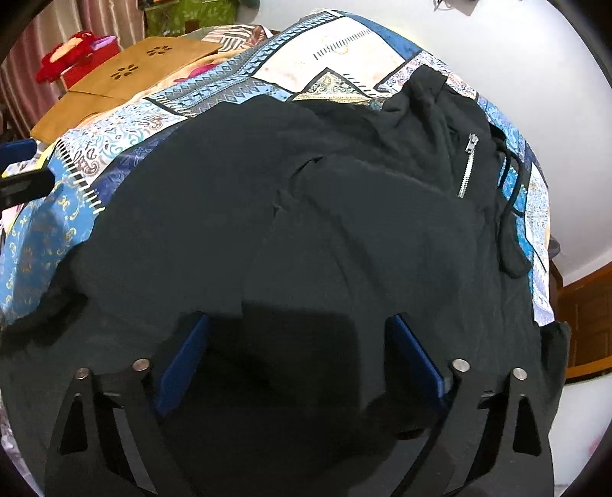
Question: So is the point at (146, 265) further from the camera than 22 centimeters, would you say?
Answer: no

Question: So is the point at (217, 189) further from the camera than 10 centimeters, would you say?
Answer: yes

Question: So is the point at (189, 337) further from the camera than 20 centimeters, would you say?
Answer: no

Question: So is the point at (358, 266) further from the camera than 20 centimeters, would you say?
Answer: no

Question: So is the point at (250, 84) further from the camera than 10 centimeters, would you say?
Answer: yes

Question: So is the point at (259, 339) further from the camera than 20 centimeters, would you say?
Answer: no

